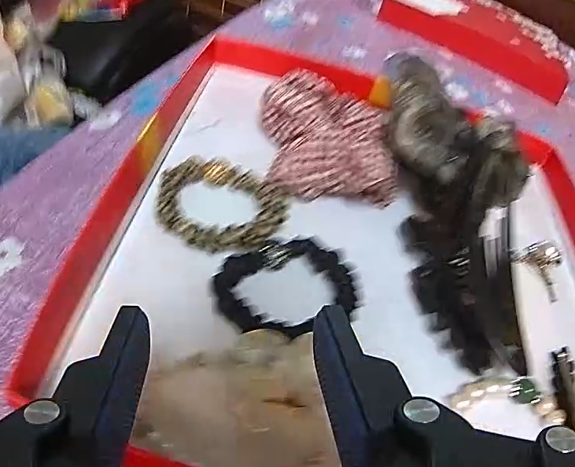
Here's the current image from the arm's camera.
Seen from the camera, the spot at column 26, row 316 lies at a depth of 17 centimeters.
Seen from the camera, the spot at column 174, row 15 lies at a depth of 100 centimeters.
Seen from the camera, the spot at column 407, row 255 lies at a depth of 24 centimeters.
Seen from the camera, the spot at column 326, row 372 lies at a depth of 10 centimeters.
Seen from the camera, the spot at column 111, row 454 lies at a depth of 7 centimeters.
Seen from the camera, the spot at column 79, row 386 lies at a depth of 8 centimeters.
